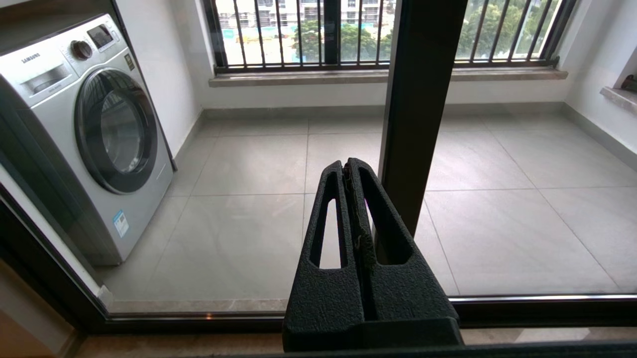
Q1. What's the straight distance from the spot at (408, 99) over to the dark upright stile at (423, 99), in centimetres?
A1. 2.4 centimetres

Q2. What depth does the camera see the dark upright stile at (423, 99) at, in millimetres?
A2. 541 millimetres

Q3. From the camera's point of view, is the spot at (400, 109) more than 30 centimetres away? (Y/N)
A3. Y

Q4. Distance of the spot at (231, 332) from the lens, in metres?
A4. 1.112 metres

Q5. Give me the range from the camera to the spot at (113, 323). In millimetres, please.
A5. 1119 millimetres

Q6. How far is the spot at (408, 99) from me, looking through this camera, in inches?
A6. 21.4 inches

